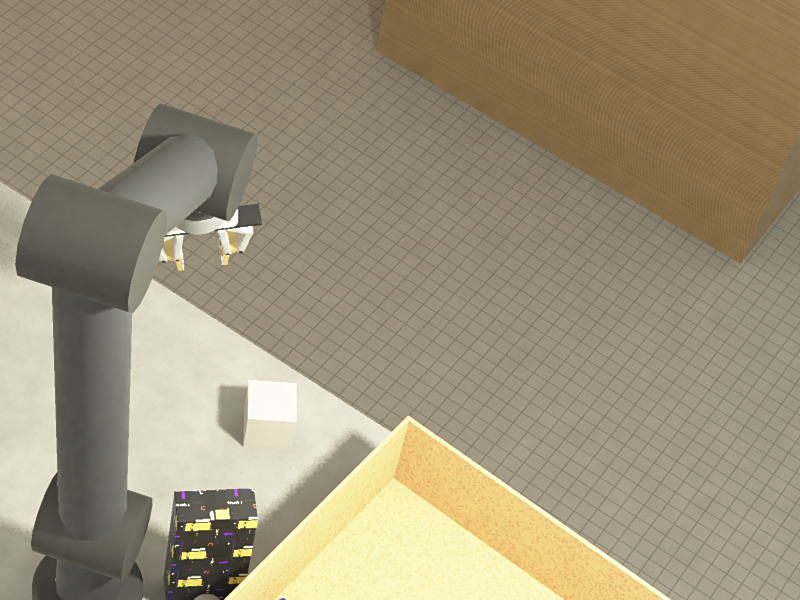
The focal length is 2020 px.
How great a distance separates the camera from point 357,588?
7.580 feet

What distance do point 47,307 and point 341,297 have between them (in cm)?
130.9

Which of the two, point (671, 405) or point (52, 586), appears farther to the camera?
point (671, 405)

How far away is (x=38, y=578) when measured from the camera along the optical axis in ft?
7.275

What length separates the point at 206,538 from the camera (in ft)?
7.088

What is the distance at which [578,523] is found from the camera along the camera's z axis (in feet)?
11.568

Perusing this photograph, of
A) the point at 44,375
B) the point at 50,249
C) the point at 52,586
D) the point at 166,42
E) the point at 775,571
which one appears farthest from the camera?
the point at 166,42

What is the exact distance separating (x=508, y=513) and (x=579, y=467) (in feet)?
4.289

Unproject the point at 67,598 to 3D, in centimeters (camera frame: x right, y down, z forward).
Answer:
(-36.0, 32.4, 219.2)

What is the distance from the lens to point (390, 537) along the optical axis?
2362mm

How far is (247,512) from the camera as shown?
2.147m

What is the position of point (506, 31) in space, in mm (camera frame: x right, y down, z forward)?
(209, -526, 3962)

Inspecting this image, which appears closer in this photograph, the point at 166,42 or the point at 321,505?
the point at 321,505

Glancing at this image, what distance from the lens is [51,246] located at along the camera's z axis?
5.477ft

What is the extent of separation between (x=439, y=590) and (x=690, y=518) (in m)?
1.331

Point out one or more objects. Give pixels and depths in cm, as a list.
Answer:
- box (209, 542): 216.7 cm

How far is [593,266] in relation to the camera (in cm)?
391.9

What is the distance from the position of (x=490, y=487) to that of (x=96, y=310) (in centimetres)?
70.7
